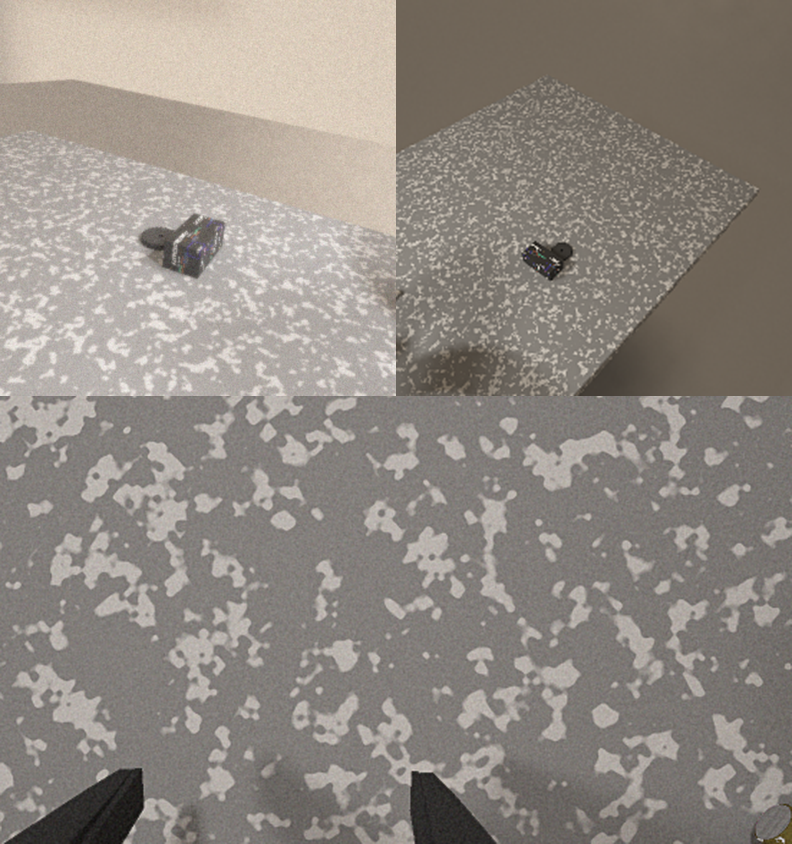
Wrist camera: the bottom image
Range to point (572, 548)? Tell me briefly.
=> Around 22.2 cm.
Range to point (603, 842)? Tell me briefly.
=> Around 21.9 cm.
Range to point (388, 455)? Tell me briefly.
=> Around 22.2 cm.
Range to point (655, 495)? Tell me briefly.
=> Around 22.3 cm.
